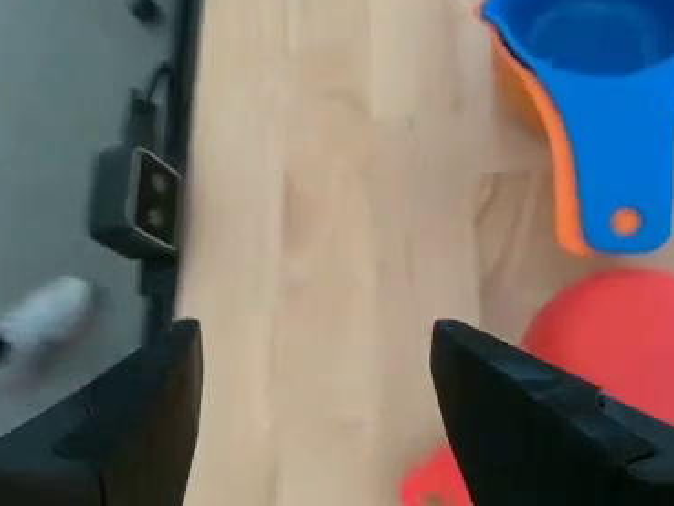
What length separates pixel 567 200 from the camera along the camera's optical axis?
23.4cm

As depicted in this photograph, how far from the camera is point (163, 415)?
7.5 cm

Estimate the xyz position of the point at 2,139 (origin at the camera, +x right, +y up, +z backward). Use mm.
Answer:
(-780, 265, -1292)

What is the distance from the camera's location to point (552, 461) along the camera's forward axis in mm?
74

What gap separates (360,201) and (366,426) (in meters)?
0.108

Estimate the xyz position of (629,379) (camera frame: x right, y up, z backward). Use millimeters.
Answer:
(99, -43, -214)

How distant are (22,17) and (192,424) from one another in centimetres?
166.5

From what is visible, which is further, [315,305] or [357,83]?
[357,83]

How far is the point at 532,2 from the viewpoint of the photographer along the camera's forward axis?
0.855ft

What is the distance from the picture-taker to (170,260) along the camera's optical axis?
30.8 centimetres

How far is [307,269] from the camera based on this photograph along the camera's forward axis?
0.969 feet

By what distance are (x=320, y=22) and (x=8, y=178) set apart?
116.8 centimetres

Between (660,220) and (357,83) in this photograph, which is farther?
(357,83)

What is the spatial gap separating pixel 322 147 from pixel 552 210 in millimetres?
117

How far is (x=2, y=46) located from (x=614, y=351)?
1617 mm

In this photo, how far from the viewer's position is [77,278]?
1.102 meters

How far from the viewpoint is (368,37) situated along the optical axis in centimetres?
32.8

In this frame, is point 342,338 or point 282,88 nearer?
point 342,338

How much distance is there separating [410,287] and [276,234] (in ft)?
0.241

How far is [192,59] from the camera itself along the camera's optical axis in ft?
1.152

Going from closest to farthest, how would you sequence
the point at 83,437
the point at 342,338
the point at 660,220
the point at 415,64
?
the point at 83,437 < the point at 660,220 < the point at 342,338 < the point at 415,64

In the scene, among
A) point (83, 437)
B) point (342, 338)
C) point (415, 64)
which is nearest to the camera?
point (83, 437)

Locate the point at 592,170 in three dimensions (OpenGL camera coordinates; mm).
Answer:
(93, 30, -227)
